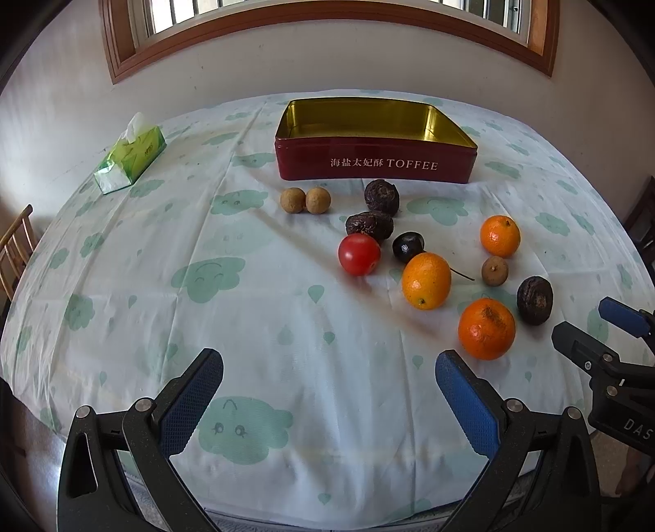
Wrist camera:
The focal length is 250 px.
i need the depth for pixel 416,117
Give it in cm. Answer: Around 34cm.
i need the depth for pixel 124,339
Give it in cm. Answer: Around 16cm.
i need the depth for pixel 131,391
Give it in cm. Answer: Around 13cm.
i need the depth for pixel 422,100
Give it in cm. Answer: Around 48cm.
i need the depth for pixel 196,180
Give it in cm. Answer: Around 29cm.
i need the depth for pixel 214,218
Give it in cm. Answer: Around 24cm.
